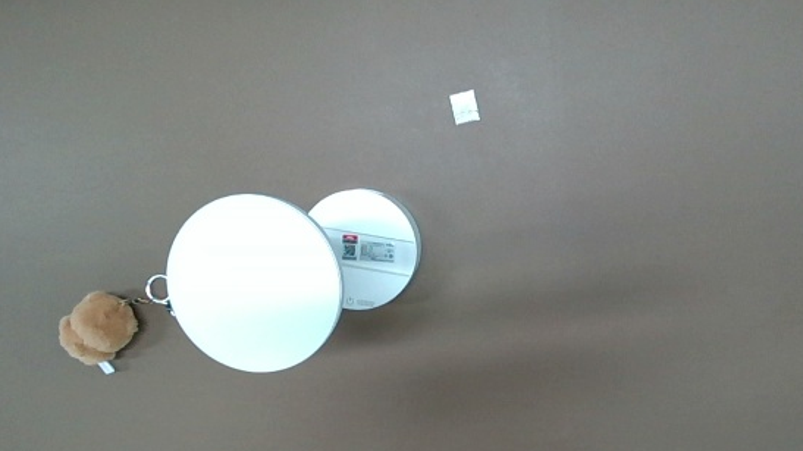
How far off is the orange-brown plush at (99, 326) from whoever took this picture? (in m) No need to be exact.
0.57
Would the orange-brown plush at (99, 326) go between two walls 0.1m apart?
yes
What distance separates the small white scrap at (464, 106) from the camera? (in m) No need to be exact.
0.56
